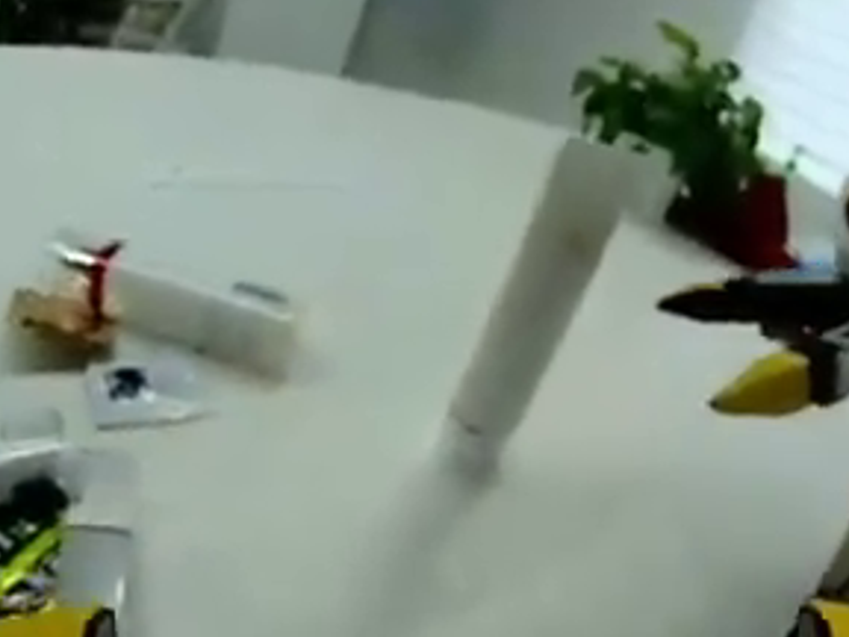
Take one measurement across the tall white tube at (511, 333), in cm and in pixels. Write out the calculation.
Actual span ≈ 16.9 cm
Endpoints: (449, 437), (621, 152)
Apparent span = √((621 - 449)² + (437 - 152)²) = 333 px
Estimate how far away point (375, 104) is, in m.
1.112
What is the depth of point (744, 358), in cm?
66.8
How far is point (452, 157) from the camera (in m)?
0.954
